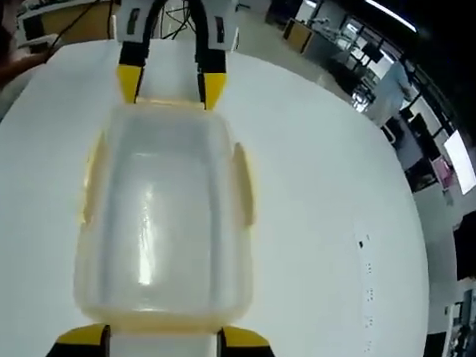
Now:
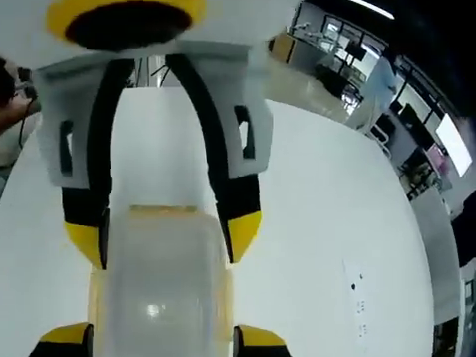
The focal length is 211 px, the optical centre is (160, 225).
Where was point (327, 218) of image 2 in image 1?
[333, 173]
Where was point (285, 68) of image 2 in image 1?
[299, 58]
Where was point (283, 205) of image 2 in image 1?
[290, 149]
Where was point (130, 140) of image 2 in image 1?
hidden
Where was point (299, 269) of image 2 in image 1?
[307, 210]
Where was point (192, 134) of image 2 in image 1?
hidden
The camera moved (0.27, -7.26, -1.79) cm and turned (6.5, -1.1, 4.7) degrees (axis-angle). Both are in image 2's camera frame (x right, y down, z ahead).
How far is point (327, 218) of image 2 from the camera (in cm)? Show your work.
Match in image 1: (333, 173)
Lens distortion: too large to triangulate
Depth ≈ 28.4 cm
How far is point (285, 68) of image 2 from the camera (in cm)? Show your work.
Match in image 1: (299, 58)
Lens distortion: too large to triangulate
Depth ≈ 264.1 cm
